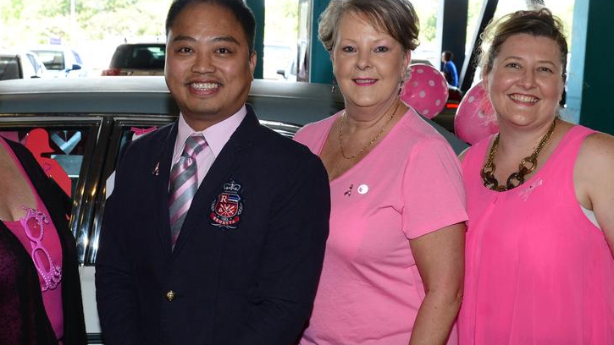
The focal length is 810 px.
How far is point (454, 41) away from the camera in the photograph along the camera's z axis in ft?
71.0

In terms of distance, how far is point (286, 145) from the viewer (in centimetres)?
173

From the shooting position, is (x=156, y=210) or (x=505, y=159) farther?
(x=505, y=159)

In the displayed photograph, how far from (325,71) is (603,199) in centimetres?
449

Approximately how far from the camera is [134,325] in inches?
68.8

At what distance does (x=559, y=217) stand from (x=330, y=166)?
0.54 metres

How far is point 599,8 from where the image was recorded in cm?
814

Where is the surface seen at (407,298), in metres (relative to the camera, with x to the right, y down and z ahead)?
(0.23, 0.29, 1.85)

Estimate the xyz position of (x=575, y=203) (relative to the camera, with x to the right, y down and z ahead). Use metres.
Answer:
(0.61, 0.07, 1.93)

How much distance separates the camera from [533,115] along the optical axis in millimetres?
2001

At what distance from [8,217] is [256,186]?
1.91 ft

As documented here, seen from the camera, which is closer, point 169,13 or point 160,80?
point 169,13

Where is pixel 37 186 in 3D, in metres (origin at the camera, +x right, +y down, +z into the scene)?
(-0.66, 0.03, 1.92)

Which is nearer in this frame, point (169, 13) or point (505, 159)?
point (169, 13)

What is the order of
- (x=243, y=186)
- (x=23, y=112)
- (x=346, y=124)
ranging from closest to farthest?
(x=243, y=186) < (x=346, y=124) < (x=23, y=112)

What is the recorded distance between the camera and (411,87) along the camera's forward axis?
3.23m

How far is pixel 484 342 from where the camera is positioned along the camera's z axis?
198cm

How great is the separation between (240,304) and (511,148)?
2.72 feet

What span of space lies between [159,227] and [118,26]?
33.1 m

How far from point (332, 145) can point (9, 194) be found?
0.80 meters

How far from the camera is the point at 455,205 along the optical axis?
178 centimetres

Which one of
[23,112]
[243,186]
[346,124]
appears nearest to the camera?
[243,186]

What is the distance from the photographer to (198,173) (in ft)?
5.71
